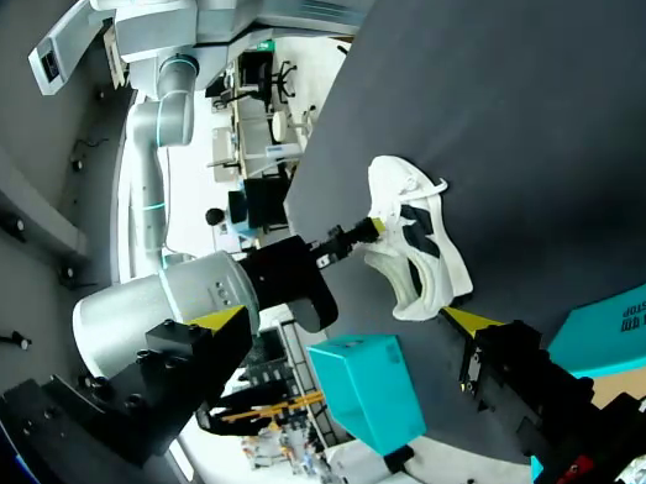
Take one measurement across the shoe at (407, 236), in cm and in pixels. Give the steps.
True span: about 12.6 cm
Edges: (365, 247), (443, 227)
Span in the image = sqrt((443 - 365)^2 + (247 - 227)^2) = 81 px
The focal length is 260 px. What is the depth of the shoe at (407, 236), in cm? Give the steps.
Depth = focal length * true span / span in the image = 260 * 12.6 / 81 = 40.4 cm
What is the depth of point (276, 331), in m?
2.585
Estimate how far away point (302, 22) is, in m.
0.698
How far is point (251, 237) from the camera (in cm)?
282.9
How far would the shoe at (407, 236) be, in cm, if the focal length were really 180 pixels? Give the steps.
Depth = focal length * true span / span in the image = 180 * 12.6 / 81 = 28.0 cm
